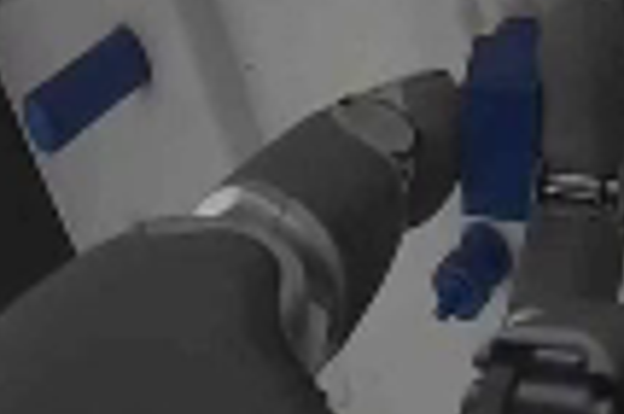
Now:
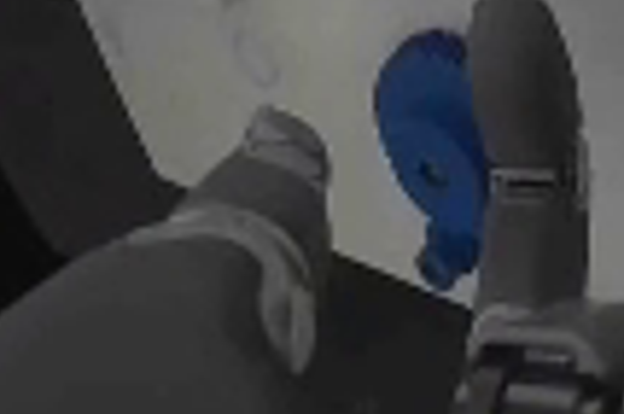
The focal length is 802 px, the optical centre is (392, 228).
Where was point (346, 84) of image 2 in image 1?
out of view
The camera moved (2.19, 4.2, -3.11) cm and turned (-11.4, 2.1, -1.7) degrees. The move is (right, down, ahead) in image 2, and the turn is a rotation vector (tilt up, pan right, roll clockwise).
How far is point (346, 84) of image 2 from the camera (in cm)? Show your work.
Same point in image 1: out of view, so can't triangulate
Depth ≈ 29.4 cm
